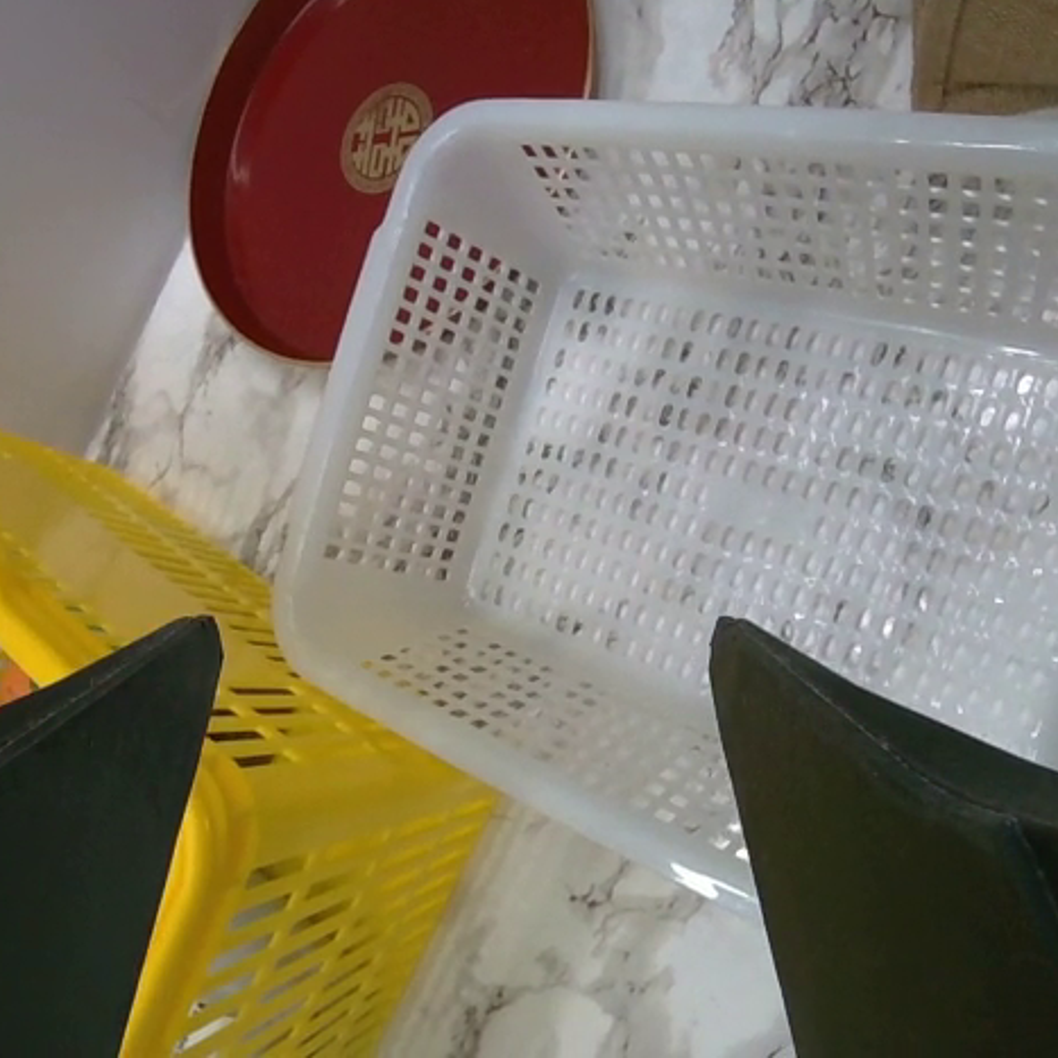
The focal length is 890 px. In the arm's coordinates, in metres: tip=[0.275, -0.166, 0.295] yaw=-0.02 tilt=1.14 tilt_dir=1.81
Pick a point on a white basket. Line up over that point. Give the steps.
White basket: pixel (850, 379)
Where the gripper would land: (807, 674)
Gap right in the image ≈ 0.029 m
Gap up in the image ≈ 0.129 m
Image right, in the arm's axes = (cos(yaw), sin(yaw)) = (cos(-0.02), sin(-0.02)) = (1.000, -0.020)
Image up, in the arm's axes = (-sin(yaw), cos(yaw)) = (0.020, 1.000)
Move = gap right · image right + gap up · image up = 0.029 · (1.000, -0.020) + 0.129 · (0.020, 1.000) = (0.032, 0.128) m
New position = tip + move = (0.275, -0.166) + (0.032, 0.128) = (0.307, -0.038) m
Distance to move = √(0.032² + 0.128²) = 0.132 m
Lined up before moving (within 0.02 m)? 0.132 ≥ 0.02, so no
